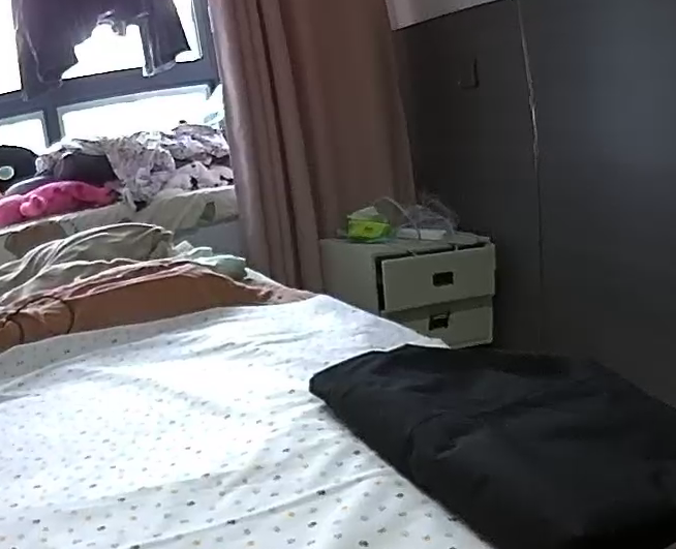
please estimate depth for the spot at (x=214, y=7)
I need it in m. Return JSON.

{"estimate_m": 1.91}

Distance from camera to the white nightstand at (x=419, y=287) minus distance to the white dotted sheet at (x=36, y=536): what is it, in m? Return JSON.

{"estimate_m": 1.38}

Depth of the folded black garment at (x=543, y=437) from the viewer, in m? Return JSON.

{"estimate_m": 0.51}

